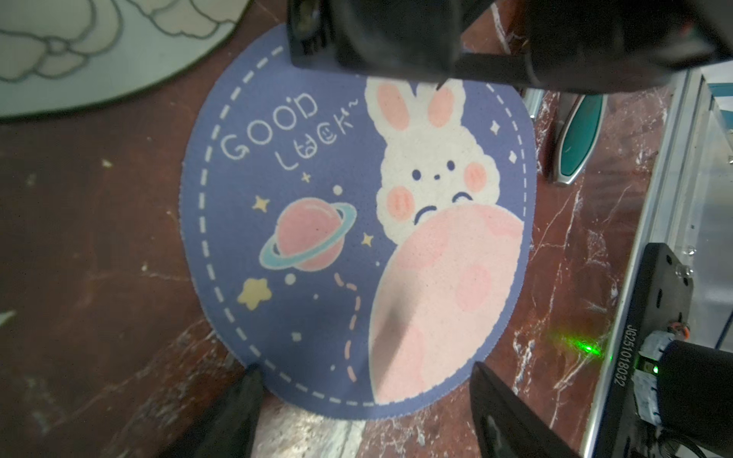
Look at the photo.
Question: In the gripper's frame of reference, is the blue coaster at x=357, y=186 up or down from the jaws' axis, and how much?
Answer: 5.1 cm up

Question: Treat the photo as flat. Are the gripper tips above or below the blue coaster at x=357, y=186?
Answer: below

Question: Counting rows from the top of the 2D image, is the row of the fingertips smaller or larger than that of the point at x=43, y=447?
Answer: smaller

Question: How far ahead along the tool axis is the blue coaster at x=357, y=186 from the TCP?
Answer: 4.8 cm

